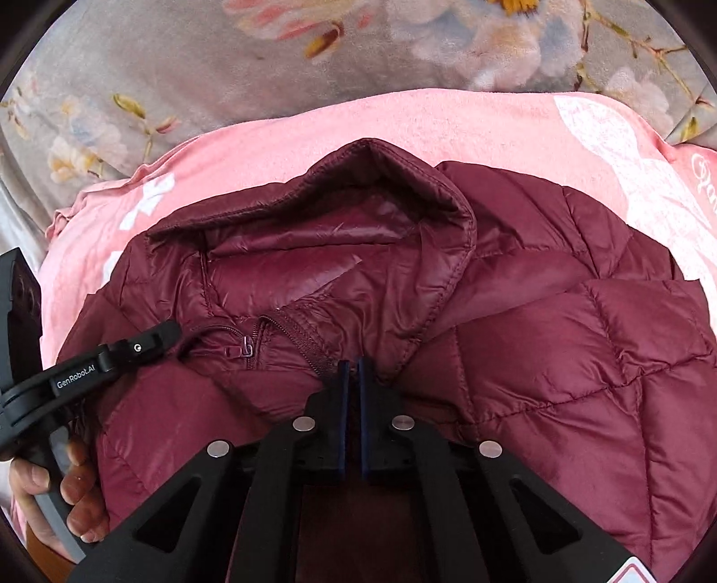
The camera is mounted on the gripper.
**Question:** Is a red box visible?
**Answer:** No.

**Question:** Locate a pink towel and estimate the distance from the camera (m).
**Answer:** (448, 120), 0.190 meters

